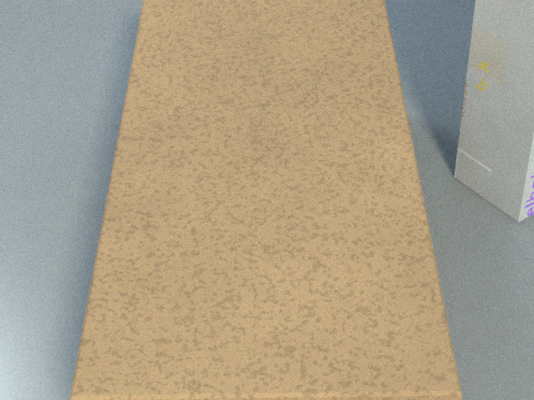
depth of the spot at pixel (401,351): 0.266 m
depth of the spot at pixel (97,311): 0.279 m
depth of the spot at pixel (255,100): 0.358 m
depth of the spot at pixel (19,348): 0.356 m
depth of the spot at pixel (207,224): 0.307 m
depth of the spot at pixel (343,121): 0.347 m
